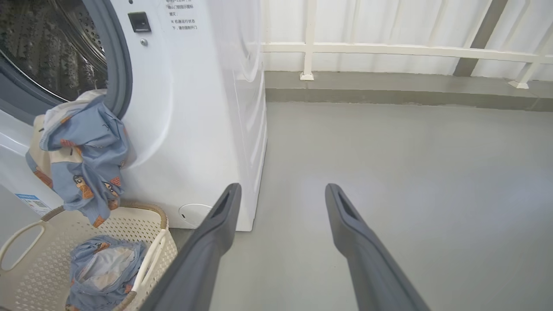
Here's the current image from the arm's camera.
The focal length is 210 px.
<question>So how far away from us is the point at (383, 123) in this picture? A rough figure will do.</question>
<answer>90 cm.</answer>
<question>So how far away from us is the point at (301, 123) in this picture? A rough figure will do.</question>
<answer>92 cm.</answer>
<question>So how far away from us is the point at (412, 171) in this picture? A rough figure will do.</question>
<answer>68 cm.</answer>
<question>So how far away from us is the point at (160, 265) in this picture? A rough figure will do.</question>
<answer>39 cm.</answer>
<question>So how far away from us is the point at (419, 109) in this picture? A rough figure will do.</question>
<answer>98 cm.</answer>
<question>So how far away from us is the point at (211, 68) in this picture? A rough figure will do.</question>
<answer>26 cm.</answer>
